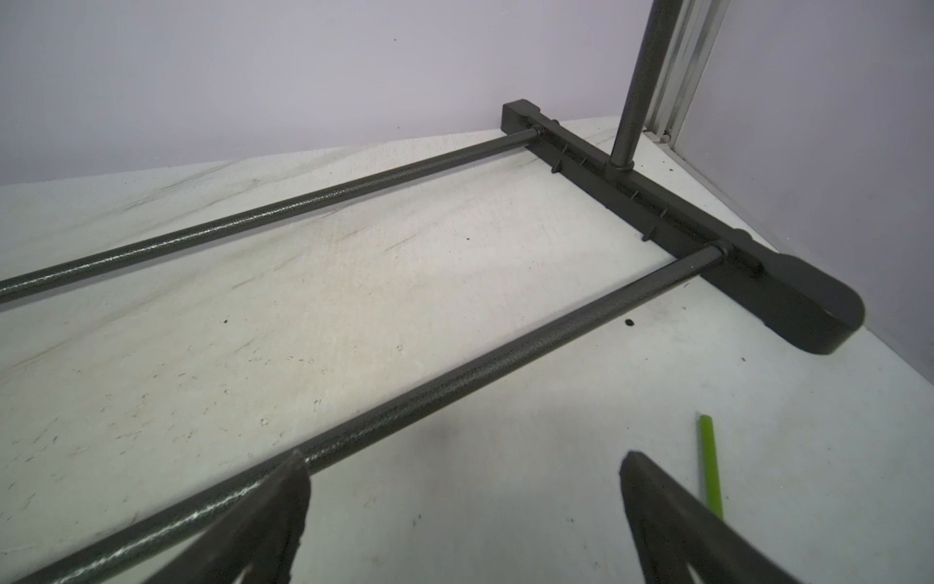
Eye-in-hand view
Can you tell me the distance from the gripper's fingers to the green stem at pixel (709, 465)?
Distance from the claw tips to the green stem at pixel (709, 465) is estimated at 11.6 centimeters.
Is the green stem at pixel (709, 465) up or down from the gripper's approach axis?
To aim directly at the green stem at pixel (709, 465), the end effector must shift, in its own frame, down.
